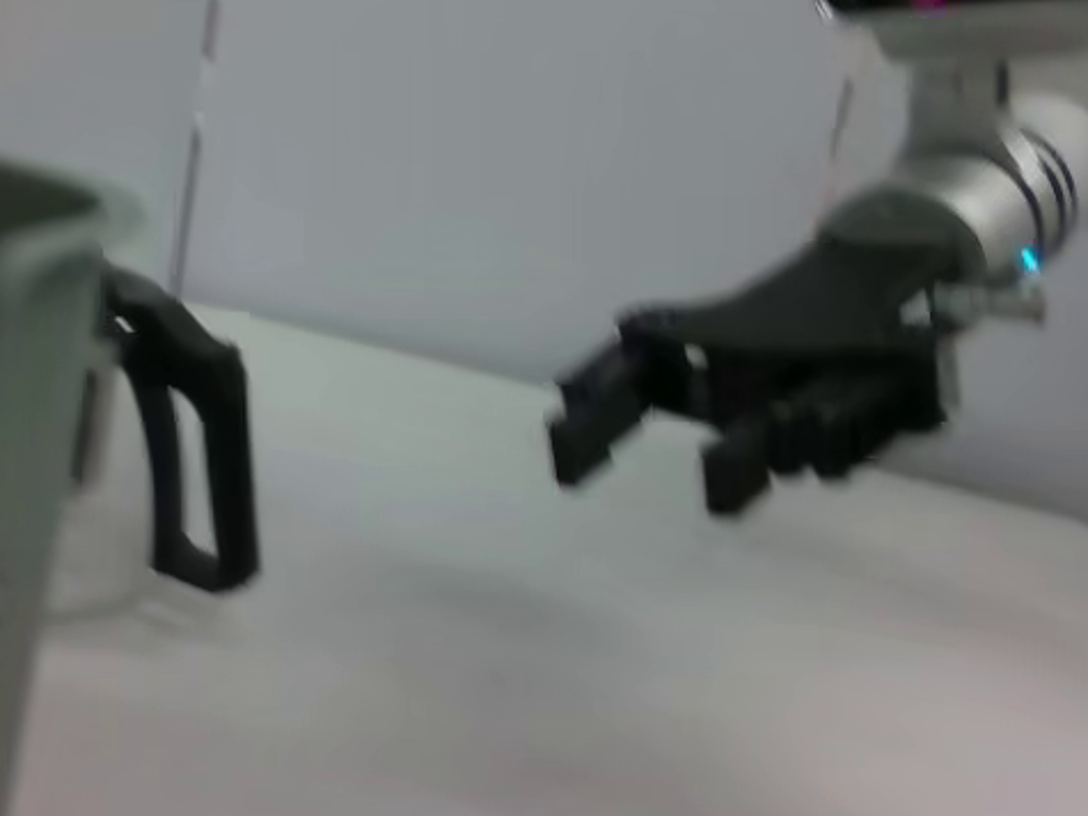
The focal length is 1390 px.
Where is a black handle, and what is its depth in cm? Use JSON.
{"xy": [170, 356], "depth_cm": 48.4}
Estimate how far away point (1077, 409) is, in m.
0.82
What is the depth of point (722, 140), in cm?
81.9
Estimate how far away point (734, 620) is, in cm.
59.8
